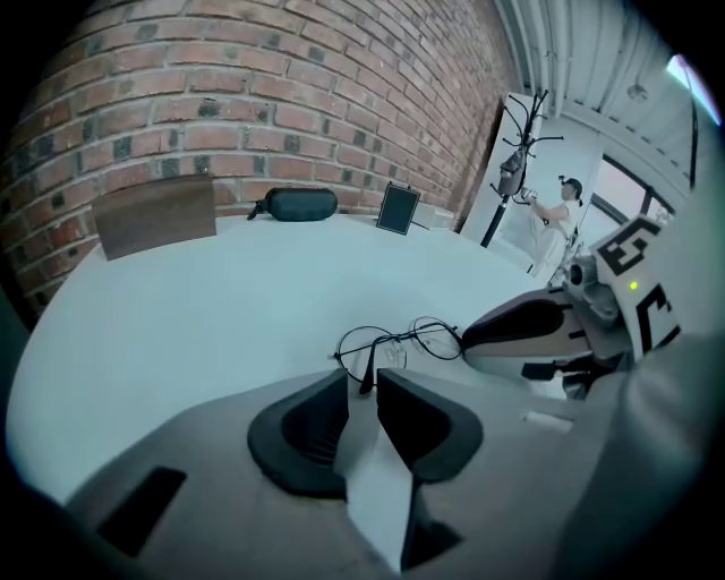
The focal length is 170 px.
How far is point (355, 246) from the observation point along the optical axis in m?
0.313

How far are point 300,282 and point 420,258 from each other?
0.823ft

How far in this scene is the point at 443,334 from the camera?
18.0cm

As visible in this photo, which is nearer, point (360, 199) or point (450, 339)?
point (450, 339)

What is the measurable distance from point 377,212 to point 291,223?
39.1cm

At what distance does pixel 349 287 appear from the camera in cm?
20.8

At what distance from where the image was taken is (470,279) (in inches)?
13.06

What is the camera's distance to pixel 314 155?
36.2 cm

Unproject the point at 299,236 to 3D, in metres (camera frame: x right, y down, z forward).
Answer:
(-0.116, -0.092, 0.292)

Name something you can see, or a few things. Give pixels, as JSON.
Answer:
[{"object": "glasses", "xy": [404, 334]}]

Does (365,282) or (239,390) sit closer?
(239,390)

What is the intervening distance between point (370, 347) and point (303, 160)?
0.447 metres

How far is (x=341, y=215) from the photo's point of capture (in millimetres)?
480

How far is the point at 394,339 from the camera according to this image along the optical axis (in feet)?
0.526

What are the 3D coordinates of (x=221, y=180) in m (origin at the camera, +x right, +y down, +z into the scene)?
(-0.297, -0.222, 0.261)

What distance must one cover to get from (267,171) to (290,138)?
0.093m

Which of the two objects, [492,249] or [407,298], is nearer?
[407,298]

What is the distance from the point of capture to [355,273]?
23.7 centimetres
